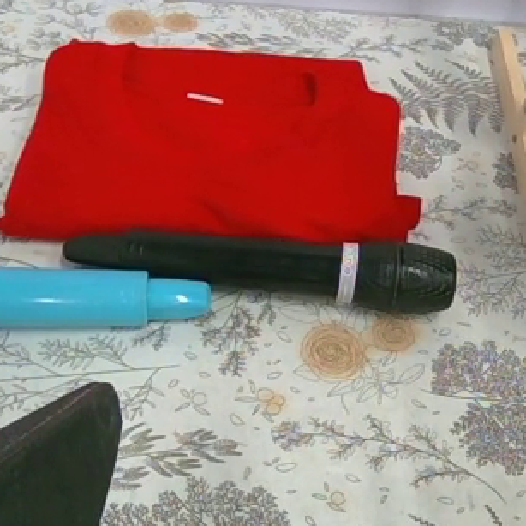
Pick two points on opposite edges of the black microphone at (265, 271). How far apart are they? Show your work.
Real span ≈ 22.6 cm
Edges: (78, 264), (457, 280)
Span in the image = √((457 - 78)² + (280 - 264)²) = 379 px
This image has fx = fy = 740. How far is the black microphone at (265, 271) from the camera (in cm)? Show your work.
Distance = focal length × real span / span in the image = 740 × 22.6 / 379 = 44.1 cm
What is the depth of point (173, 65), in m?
0.551
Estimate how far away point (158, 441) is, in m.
0.392
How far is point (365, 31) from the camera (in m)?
0.657
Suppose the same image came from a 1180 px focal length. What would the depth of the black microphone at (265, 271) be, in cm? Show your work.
Distance = focal length × real span / span in the image = 1180 × 22.6 / 379 = 70.4 cm
